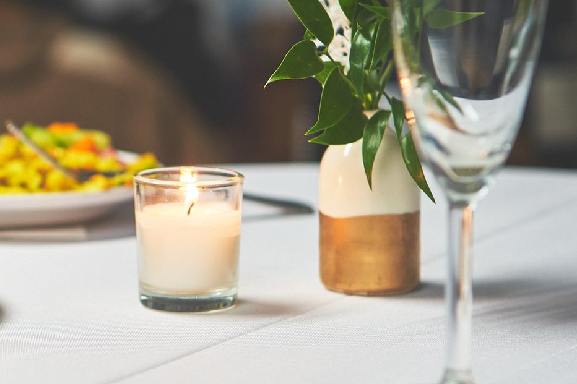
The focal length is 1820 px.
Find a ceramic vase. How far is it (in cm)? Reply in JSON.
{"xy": [368, 222], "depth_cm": 101.2}
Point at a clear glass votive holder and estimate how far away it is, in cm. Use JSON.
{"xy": [187, 237], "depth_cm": 96.4}
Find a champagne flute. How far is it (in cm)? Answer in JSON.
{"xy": [465, 52], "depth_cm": 76.6}
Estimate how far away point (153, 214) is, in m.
0.98
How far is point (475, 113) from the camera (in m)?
0.77
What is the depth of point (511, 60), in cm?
76.9
